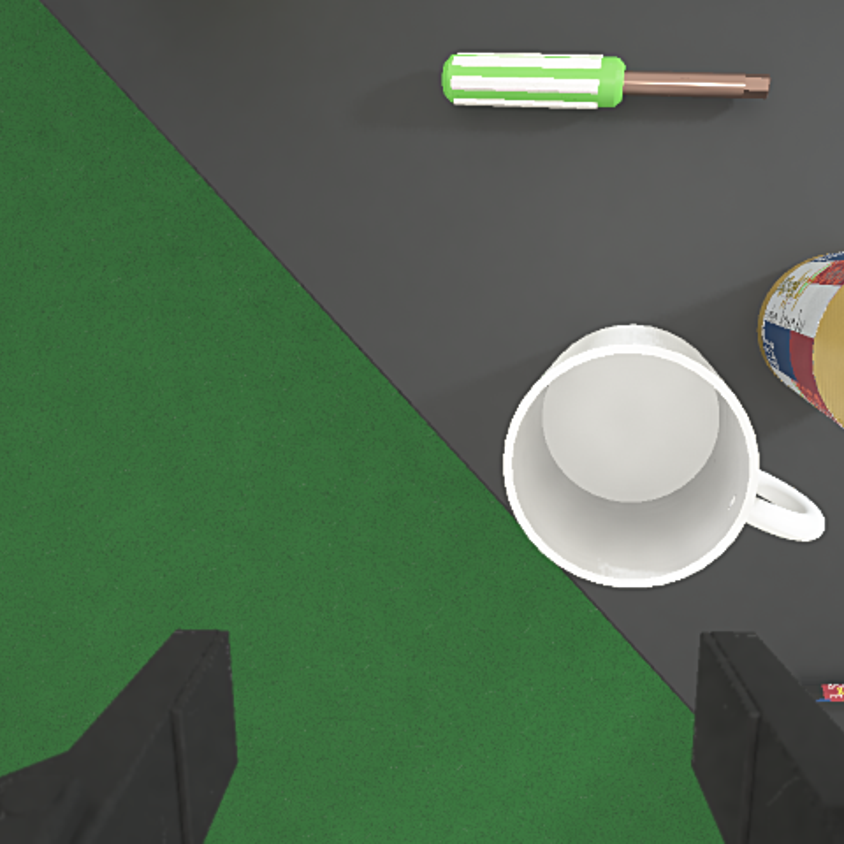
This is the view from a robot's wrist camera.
In the approach direction, what's the distance between the fingertips and the screwdriver (cm)? A rough figure will do.
27 cm
Where is the spot at pixel x=526, y=196 left-right relative to the gripper fingers, and how far (cm)? A rough figure will do.
right: 3 cm
If I'm looking through this camera, how far away is the mug (cm)? A rough figure will do.
38 cm
How far must the end effector travel sideways and vertically to aim directly at the screwdriver (cm)? A rough figure will do.
right: 5 cm and up: 12 cm
How far do the arm's fingertips sit from the spot at pixel x=832, y=210 (cm)? A rough figure will do.
32 cm
